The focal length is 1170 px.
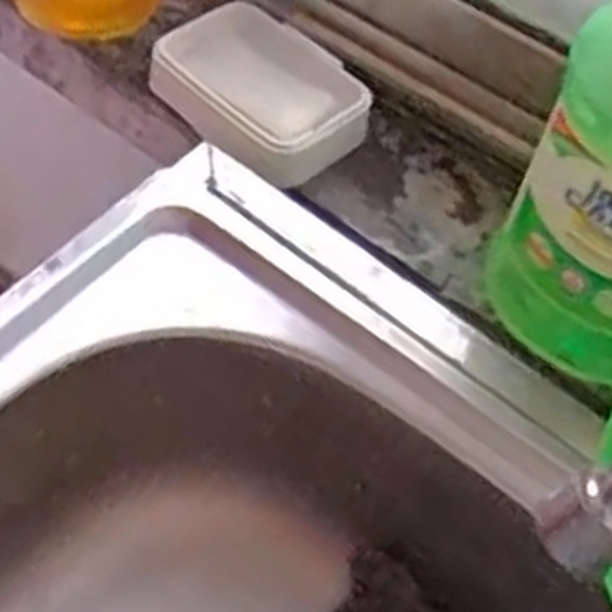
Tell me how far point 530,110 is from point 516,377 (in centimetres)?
16.0

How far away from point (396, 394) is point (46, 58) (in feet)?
1.129

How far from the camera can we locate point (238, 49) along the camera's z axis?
0.705 metres

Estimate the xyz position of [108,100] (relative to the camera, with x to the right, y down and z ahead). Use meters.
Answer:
(-0.128, -0.133, 0.742)

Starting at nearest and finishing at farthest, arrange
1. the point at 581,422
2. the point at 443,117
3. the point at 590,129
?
the point at 590,129
the point at 581,422
the point at 443,117

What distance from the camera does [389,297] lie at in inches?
24.42

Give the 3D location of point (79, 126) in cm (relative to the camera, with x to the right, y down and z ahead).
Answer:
(-20.4, -16.1, 103.2)

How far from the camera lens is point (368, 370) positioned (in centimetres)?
59.1

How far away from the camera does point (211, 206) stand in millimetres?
634

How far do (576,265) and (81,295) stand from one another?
0.245 m

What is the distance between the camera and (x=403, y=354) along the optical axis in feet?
1.952

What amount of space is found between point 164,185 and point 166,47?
11.2 centimetres

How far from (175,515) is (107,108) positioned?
0.262m

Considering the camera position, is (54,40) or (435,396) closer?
(435,396)

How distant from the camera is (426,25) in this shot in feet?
2.242

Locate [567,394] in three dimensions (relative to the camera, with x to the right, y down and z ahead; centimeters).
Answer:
(12.9, 4.3, 60.2)

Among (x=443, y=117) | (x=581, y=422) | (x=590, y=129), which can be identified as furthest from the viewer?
(x=443, y=117)

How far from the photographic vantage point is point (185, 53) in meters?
0.697

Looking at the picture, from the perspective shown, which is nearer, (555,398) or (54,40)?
(555,398)

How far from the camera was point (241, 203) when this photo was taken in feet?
2.112

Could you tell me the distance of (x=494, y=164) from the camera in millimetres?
690

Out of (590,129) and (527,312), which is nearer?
(590,129)

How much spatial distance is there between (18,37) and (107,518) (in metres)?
0.319
